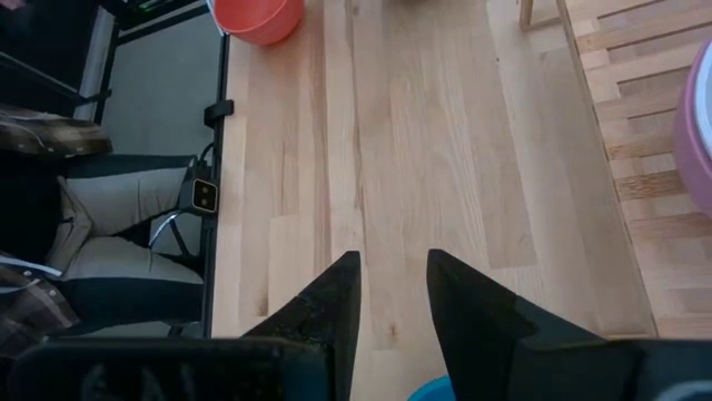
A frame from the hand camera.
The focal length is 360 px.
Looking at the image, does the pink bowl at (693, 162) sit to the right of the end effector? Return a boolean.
True
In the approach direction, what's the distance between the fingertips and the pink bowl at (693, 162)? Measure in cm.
About 6.4 centimetres.
